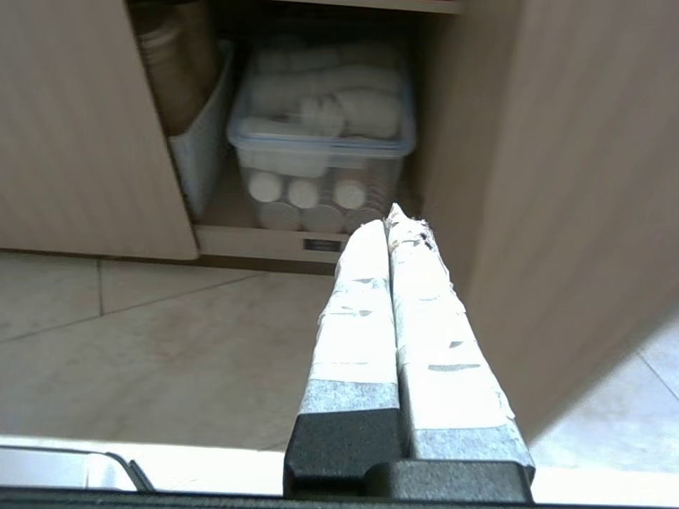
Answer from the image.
How much extra depth does the surface at (159, 467) have over the surface at (525, 246) in cm? Roughly is fine.
Answer: About 27 cm
Find the real distance, not the image one, between the surface at (525, 246) and the surface at (409, 147). Answer in cm. Roughly is fine.
Answer: About 35 cm
Tell me whether the surface at (517, 366) is closer to the camera than the surface at (278, 100). True or false?
Answer: True
For this image, determine the depth of the surface at (409, 147). Answer in cm. Roughly is fine.
Answer: About 72 cm
Please report the distance between the lens and the surface at (561, 464). Answer in cm. Roughly is fine.
Answer: About 71 cm
Estimate how far from the lens the surface at (370, 199) is. Answer in cm. Roughly is fine.
Answer: About 82 cm
